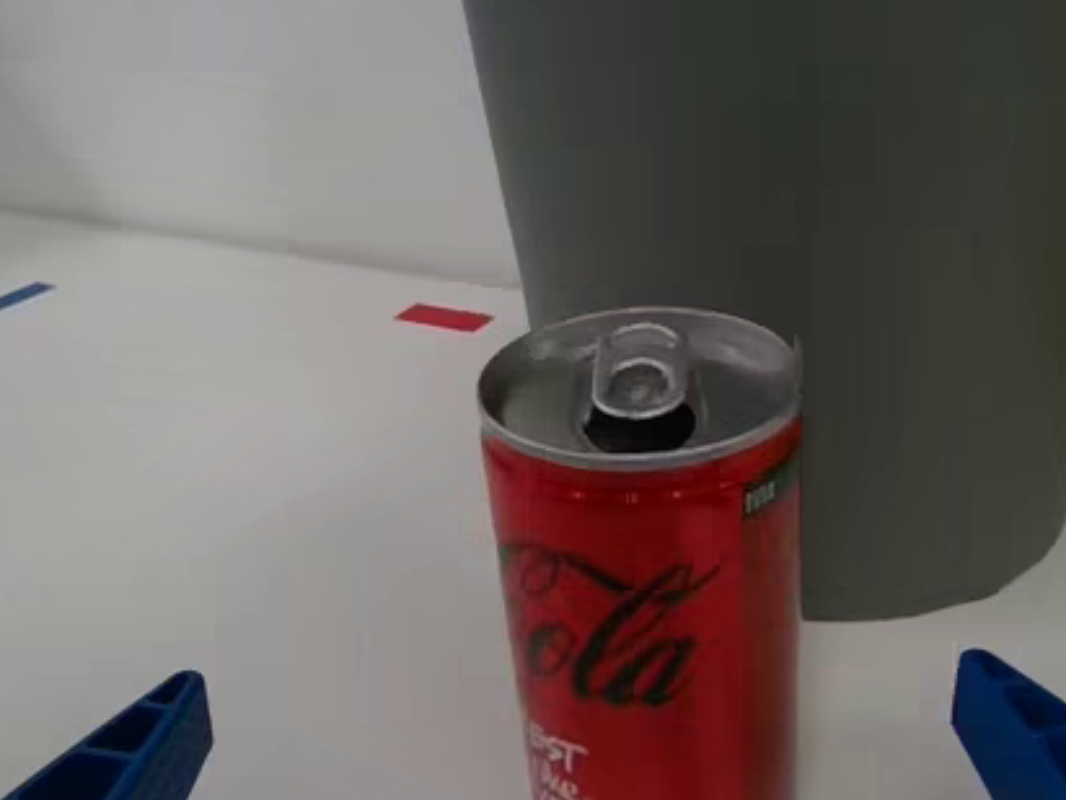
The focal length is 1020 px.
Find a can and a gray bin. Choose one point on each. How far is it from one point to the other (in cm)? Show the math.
Can: pixel (645, 607), depth ≈ 15.2 cm
Gray bin: pixel (821, 29), depth ≈ 18.6 cm
Gap across the image ≈ 10.5 cm
Depth gap = 18.6 - 15.2 = 3.4 cm
Distance = sqrt(gap across the image^2 + depth gap^2) = sqrt(10.5^2 + 3.4^2) = 11.0 cm
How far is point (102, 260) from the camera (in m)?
0.576
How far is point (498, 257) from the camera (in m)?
0.500
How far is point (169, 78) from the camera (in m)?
0.552
